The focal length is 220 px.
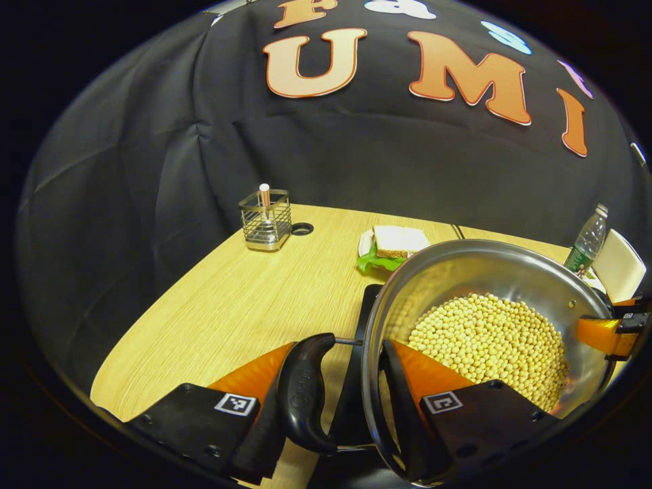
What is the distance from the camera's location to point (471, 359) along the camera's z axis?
0.404ft

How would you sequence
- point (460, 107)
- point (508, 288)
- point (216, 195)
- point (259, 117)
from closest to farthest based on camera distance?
1. point (508, 288)
2. point (460, 107)
3. point (259, 117)
4. point (216, 195)

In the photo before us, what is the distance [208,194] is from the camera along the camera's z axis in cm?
63.5

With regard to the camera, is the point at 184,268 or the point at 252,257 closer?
the point at 252,257

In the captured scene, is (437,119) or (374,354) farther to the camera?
(437,119)

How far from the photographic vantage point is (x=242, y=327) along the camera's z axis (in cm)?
25.2

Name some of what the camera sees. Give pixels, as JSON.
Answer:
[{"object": "cooktop", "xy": [370, 305]}]

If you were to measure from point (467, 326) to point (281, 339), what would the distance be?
0.679 feet

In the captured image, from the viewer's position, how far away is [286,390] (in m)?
0.071

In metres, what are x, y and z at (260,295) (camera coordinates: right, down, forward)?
(-0.099, 0.087, 0.308)

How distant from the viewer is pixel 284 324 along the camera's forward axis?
0.860ft

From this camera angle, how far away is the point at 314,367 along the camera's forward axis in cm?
9.1

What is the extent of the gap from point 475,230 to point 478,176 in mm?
177

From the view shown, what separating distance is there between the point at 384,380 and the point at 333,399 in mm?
120

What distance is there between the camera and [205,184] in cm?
61.0

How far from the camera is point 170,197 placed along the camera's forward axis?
0.495 m

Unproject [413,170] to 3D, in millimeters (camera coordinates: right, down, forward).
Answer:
(227, -219, 503)

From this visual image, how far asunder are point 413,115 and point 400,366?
0.570 metres
